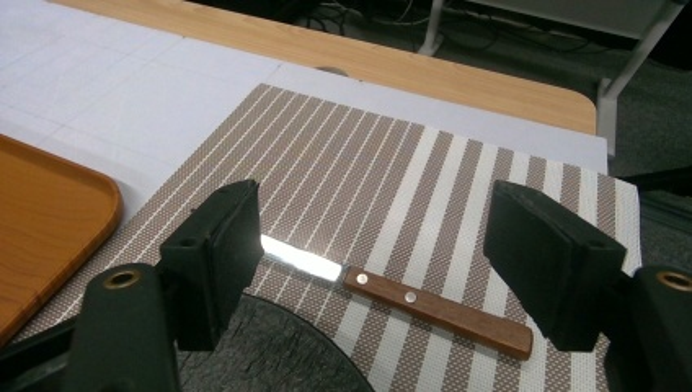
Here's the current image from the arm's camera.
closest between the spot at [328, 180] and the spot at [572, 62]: spot at [328, 180]
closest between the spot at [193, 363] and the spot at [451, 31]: spot at [193, 363]
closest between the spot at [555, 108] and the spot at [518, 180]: spot at [518, 180]
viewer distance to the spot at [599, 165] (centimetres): 25.2
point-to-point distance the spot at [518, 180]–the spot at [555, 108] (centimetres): 12.5
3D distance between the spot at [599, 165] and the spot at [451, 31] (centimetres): 157.3
